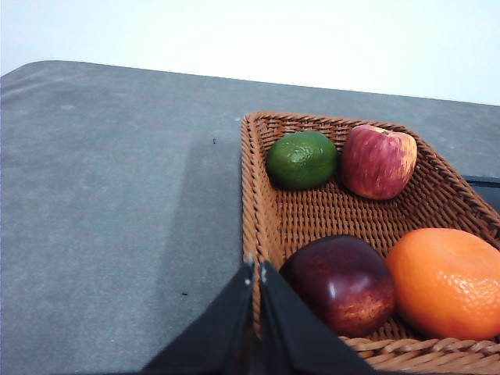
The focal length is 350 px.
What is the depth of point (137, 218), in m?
0.320
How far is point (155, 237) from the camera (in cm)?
30.1
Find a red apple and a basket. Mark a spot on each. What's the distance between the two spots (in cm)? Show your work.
Red apple: pixel (379, 156), depth ~ 32.8 cm
Basket: pixel (282, 219), depth ~ 32.4 cm
Offset across the image ~ 10.6 cm
Depth offset = 32.8 - 32.4 = 0.4 cm
Total distance = sqrt(offset across the image**2 + depth offset**2) = sqrt(10.6**2 + 0.4**2) = 10.6 cm
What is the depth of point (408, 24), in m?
0.660
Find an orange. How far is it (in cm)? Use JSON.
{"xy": [445, 269], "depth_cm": 21.0}
